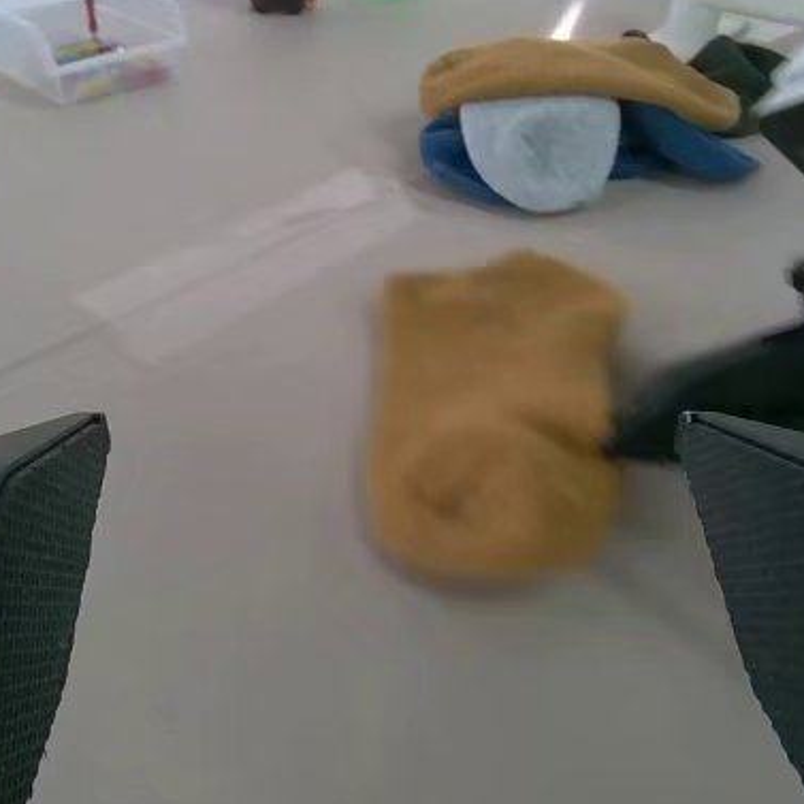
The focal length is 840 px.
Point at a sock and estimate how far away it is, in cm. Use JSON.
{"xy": [493, 487], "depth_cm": 23.6}
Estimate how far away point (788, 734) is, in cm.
7.9
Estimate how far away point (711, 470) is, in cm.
9.5
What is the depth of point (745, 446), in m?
0.086
